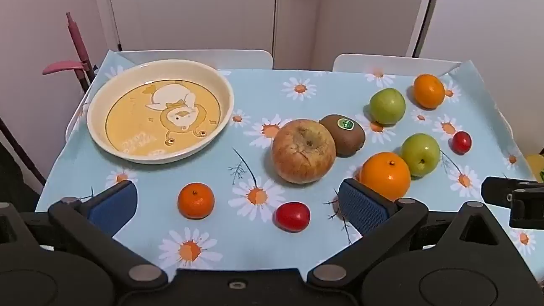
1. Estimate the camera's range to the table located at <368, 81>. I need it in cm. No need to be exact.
49 centimetres
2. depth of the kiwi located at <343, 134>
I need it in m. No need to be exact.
0.36 metres
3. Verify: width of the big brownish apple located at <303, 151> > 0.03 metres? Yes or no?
yes
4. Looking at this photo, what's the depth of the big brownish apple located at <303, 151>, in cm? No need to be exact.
32 centimetres
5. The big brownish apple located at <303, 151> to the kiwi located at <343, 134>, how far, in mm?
79 millimetres
